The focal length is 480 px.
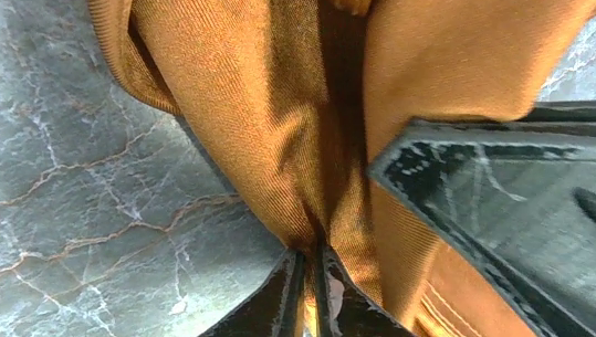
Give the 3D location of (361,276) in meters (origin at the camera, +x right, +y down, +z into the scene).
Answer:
(0.019, 0.033, 0.143)

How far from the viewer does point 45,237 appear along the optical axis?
11.2cm

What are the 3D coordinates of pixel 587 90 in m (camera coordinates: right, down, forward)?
(0.122, -0.033, 0.199)

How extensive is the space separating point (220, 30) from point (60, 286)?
7.4 cm

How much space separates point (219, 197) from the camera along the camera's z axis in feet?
0.431

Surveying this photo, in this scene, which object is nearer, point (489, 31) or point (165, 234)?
point (489, 31)

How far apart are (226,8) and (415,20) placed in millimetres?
40

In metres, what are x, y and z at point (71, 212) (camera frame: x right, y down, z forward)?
(-0.053, 0.011, 0.114)

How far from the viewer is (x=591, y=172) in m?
0.078

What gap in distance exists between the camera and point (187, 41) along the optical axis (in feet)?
0.333

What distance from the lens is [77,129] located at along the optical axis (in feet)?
0.356

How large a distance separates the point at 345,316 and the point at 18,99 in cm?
8.0

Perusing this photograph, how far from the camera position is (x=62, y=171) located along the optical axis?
110mm

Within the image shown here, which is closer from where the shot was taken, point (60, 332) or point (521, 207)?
point (521, 207)

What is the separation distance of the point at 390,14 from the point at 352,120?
39mm

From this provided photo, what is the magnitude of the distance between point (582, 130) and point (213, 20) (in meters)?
0.073

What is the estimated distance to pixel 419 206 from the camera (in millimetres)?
92

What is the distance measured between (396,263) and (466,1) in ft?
0.204

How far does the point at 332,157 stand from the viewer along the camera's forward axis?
0.130 metres

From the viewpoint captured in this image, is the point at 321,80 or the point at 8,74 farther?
the point at 321,80

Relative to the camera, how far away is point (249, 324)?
0.278 feet
